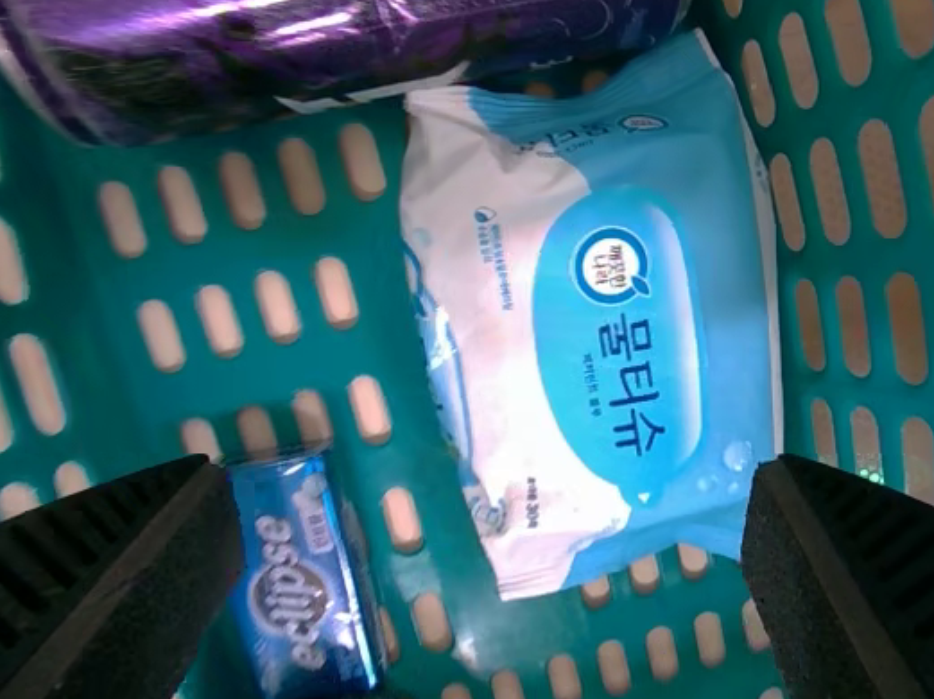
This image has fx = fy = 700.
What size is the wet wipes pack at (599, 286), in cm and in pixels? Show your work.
Actual span ≈ 13.7 cm
Edges: (560, 100), (655, 551)
Span in pixels = √((655 − 560)² + (551 − 100)²) = 461 px
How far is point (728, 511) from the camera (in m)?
0.207
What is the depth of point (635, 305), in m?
0.185
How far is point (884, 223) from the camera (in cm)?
15.5
